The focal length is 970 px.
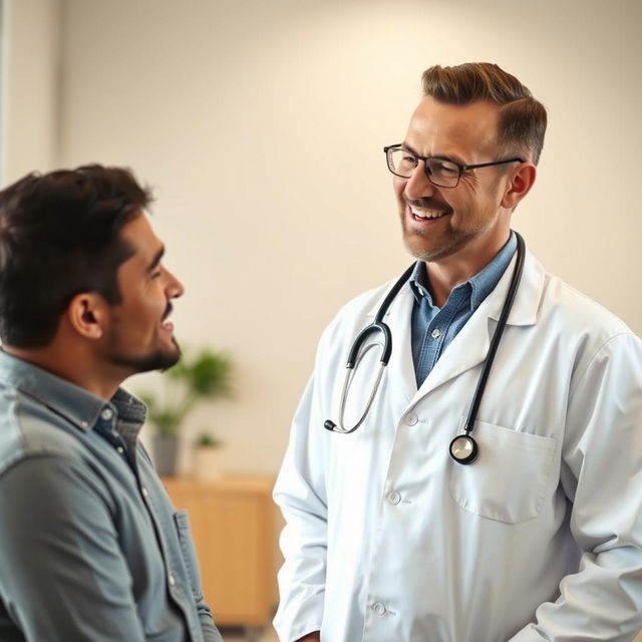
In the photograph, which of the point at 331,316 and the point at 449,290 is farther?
the point at 331,316

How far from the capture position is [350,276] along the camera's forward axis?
426cm

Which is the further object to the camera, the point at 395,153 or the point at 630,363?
the point at 395,153

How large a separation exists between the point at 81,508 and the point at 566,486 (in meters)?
0.88

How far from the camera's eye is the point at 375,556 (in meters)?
1.64

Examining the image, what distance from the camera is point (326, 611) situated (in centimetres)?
175

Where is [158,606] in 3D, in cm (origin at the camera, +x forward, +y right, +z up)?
(116, -19, -34)

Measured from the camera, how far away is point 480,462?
159 cm

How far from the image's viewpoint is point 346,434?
1746 mm

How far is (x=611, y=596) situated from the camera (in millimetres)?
1539

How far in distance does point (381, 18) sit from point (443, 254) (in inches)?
108

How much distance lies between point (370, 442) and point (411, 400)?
0.35 ft

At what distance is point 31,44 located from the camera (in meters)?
4.08

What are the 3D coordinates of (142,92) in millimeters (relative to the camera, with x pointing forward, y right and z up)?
(4332, -792, 1015)

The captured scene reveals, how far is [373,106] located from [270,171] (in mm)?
528

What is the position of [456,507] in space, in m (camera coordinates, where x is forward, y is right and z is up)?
(1.59, 0.22, -0.30)

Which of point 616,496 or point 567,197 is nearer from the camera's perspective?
point 616,496

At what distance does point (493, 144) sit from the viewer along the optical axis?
1.74m

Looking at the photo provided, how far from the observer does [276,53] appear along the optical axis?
4.26 meters

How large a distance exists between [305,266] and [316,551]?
2.53 metres

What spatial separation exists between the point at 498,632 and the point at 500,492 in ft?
0.75
